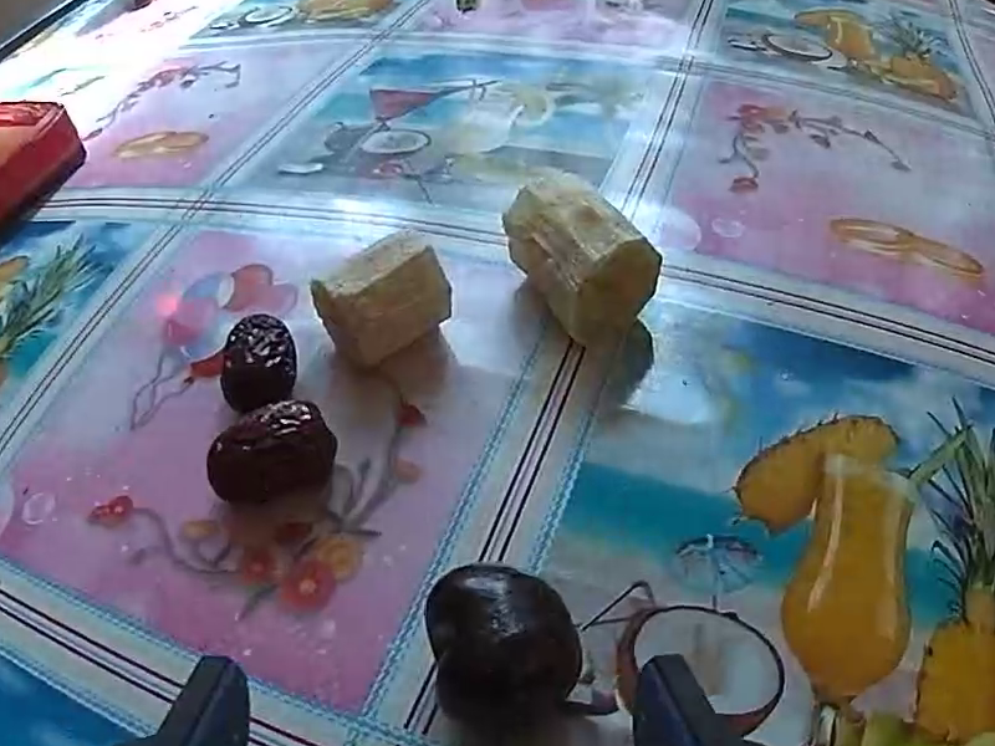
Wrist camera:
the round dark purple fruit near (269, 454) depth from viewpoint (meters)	0.164
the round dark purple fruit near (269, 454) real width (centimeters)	2.0
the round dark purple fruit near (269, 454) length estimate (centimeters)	3.0
